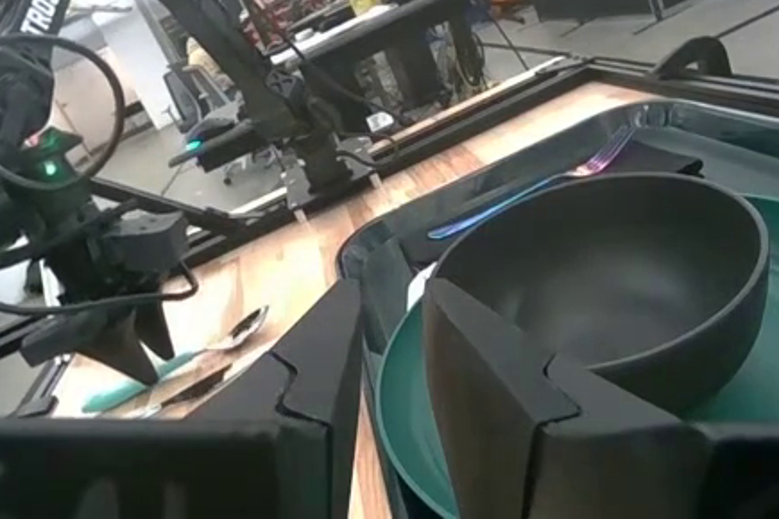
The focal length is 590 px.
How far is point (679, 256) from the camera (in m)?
0.298
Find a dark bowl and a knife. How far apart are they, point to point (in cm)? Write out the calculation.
Dark bowl: at (616, 265), depth ~ 32.4 cm
Knife: at (183, 394), depth ~ 48.6 cm
Difference in the image plane ~ 30.9 cm
Depth difference = 48.6 - 32.4 = 16.2 cm
Distance = sqrt(difference in the image plane**2 + depth difference**2) = sqrt(30.9**2 + 16.2**2) = 34.9 cm
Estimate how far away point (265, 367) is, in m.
0.071
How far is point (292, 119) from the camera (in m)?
0.712
